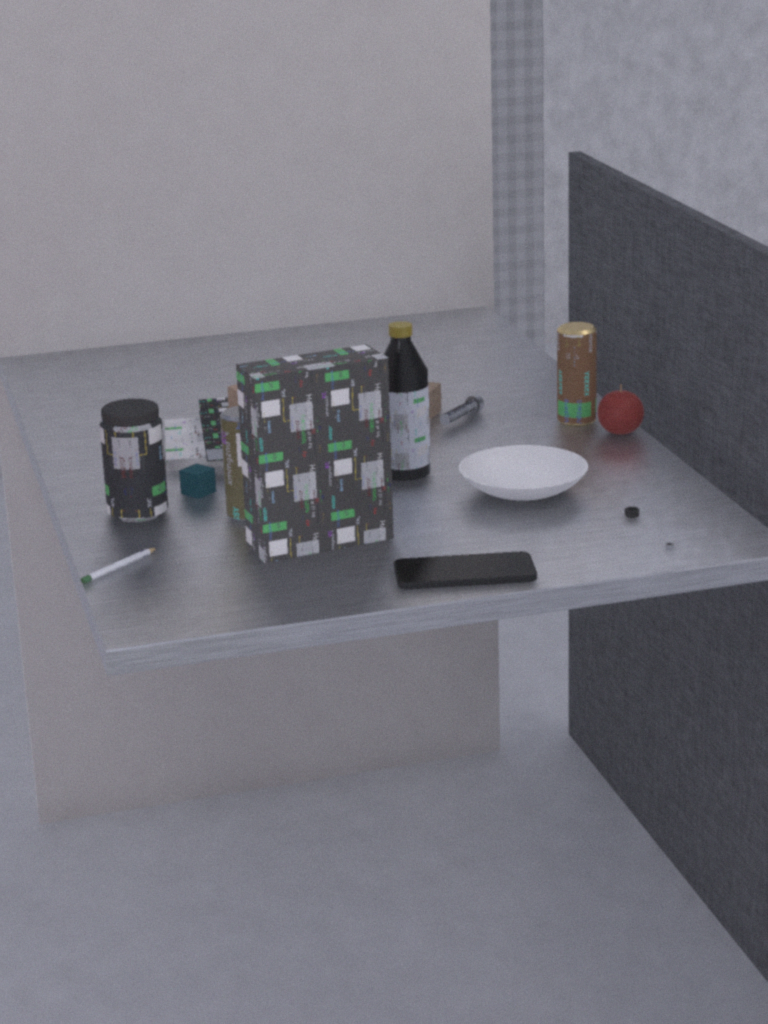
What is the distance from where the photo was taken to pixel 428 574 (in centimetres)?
231.2

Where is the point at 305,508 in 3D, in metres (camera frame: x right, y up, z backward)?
(-0.090, 0.004, -2.378)

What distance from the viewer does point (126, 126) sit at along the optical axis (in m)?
3.128

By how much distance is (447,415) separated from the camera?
9.193 feet

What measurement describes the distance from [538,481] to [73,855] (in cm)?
121.7

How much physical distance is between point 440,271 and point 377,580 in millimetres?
1127

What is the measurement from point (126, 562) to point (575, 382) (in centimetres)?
71.5

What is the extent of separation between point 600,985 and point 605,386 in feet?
3.111

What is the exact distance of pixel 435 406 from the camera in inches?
112.51

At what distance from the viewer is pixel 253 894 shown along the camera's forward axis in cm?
325.5

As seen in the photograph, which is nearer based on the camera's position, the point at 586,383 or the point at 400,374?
the point at 400,374

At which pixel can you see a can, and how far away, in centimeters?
(576, 373), 276.8 centimeters

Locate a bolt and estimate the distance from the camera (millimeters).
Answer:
[463, 409], 2832 millimeters

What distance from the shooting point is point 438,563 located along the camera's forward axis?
2341mm

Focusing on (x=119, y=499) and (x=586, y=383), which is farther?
(x=586, y=383)

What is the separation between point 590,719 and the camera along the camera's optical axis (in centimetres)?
360.4

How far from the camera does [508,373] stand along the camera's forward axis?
3.035 metres

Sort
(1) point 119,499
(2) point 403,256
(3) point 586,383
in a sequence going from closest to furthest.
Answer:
(1) point 119,499 < (3) point 586,383 < (2) point 403,256

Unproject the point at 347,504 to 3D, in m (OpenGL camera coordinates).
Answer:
(-0.042, 0.009, -2.399)
